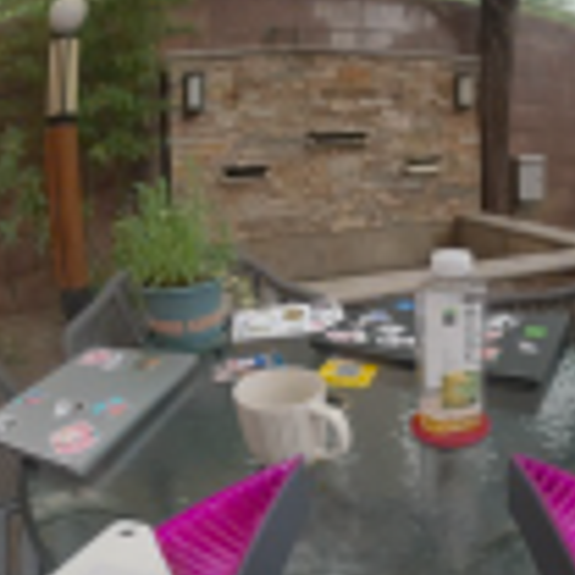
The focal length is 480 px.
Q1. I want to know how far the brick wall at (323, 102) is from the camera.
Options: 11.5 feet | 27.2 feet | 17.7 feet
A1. 11.5 feet

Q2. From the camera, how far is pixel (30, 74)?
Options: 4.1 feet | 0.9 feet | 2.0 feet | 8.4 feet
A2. 8.4 feet

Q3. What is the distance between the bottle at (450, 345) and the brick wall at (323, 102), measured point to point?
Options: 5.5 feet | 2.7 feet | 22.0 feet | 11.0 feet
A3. 11.0 feet

